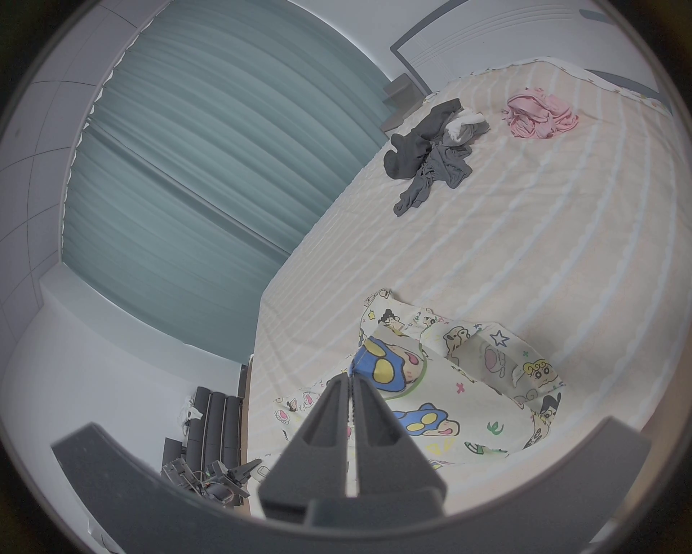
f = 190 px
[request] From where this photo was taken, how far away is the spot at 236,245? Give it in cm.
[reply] 145.2 centimetres.
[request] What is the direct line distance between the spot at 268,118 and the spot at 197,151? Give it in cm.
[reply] 58.5 centimetres.
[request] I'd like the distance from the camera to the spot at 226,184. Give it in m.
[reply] 1.185 metres.
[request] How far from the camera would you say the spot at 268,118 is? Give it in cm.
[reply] 102.9 centimetres.
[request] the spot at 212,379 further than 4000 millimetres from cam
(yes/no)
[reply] No.
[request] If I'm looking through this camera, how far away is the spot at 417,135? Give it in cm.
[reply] 46.7 centimetres.
